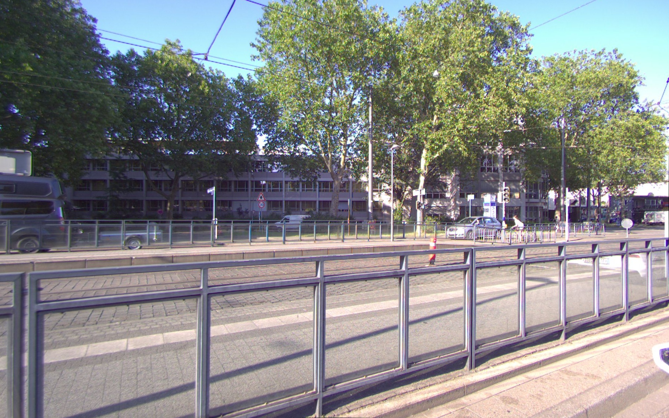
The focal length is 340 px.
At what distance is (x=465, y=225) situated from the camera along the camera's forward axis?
2328 centimetres

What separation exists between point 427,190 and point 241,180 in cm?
3208

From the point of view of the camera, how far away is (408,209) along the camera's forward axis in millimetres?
57489

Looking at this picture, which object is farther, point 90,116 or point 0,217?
point 90,116

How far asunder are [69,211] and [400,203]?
1836 inches

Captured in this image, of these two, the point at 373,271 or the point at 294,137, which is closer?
the point at 373,271

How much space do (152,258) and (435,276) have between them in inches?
299

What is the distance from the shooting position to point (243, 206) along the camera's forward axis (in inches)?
2195

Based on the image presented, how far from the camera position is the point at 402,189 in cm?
5767

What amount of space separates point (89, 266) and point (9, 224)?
3.68 m

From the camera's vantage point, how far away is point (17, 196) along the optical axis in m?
11.6

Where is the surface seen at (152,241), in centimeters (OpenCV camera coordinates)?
(-639, 101, 1185)

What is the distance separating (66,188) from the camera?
12.4 m

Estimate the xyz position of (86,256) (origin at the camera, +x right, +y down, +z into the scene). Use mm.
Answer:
(-6430, 1101, 8803)

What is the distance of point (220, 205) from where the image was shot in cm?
5560

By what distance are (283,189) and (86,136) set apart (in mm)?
36278

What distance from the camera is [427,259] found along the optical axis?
1072 centimetres

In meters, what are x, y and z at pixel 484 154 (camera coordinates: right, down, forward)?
(21.18, -7.93, 49.19)

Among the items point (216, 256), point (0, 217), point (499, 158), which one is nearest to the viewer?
point (216, 256)

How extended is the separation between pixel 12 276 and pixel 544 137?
138 ft

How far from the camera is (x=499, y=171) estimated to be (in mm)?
55435

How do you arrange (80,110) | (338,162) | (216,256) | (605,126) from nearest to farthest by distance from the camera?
(216,256) < (80,110) < (338,162) < (605,126)

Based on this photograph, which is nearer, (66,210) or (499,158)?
(66,210)
